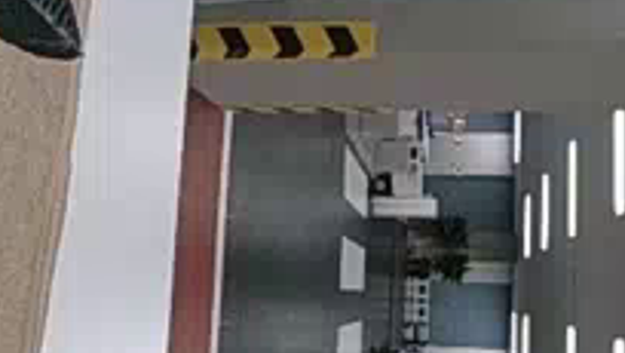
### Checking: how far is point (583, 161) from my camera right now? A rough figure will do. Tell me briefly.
From the viewpoint of this photo, point (583, 161) is 312 in away.

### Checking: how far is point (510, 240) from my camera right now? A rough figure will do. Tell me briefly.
From the viewpoint of this photo, point (510, 240) is 435 in away.

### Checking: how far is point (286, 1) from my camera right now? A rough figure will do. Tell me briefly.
From the viewpoint of this photo, point (286, 1) is 91 in away.

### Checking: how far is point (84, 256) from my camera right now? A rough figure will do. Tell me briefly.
From the viewpoint of this photo, point (84, 256) is 19 in away.

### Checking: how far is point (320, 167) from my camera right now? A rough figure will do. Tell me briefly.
From the viewpoint of this photo, point (320, 167) is 220 in away.

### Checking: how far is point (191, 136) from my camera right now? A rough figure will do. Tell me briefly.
From the viewpoint of this photo, point (191, 136) is 112 in away.

